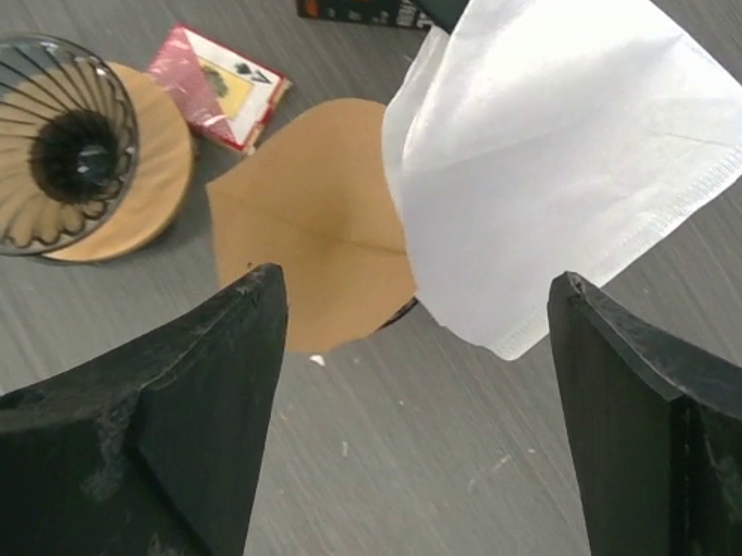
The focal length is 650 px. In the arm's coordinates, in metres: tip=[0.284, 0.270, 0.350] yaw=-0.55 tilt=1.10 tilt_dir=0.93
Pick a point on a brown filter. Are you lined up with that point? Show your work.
Brown filter: pixel (302, 204)
Where the gripper would land if lowered vertically: (369, 311)
Gap right in the picture: about -0.028 m
Gap up in the picture: about 0.054 m
Picture right, in the arm's axes = (cos(yaw), sin(yaw)) = (cos(-0.55), sin(-0.55)) = (0.853, -0.523)
Picture up, in the arm's axes = (-sin(yaw), cos(yaw)) = (0.523, 0.853)
Move = gap right * picture right + gap up * picture up = -0.028 * (0.853, -0.523) + 0.054 * (0.523, 0.853) = (0.004, 0.061) m
Goal = tip + move = (0.284, 0.270) + (0.004, 0.061) = (0.288, 0.331) m
Distance to move = sqrt(0.004^2 + 0.061^2) = 0.061 m
Lined up (within 0.02 m)? 0.061 >= 0.02, so no
